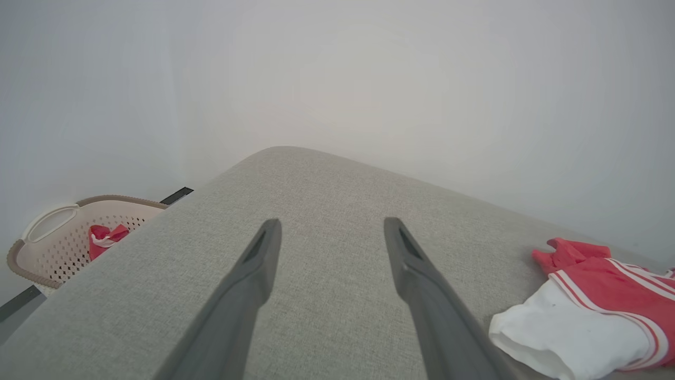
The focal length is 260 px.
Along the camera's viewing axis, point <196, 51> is 62.4 cm out.
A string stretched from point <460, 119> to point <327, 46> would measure 32.3 cm.
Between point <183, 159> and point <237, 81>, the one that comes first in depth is point <237, 81>.
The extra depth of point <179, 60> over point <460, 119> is 9.9 cm.
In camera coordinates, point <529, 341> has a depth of 21.2 cm.
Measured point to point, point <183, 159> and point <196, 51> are 35.1 cm apart.
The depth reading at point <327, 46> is 54.1 cm.
